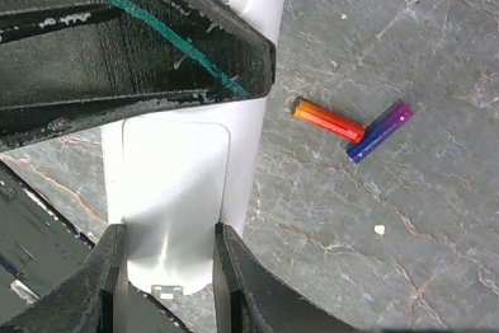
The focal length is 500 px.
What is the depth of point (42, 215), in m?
0.348
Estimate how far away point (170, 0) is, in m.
0.096
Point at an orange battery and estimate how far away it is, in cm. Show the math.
Location: (304, 109)
Opposite edges: (294, 105), (362, 136)
Apparent size = √((362 - 294)² + (136 - 105)²) = 75 px
Real size ≈ 4.4 cm
Distance = focal length · real size / apparent size = 500 · 4.4 / 75 = 29.3 cm
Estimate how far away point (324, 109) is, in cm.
29.4
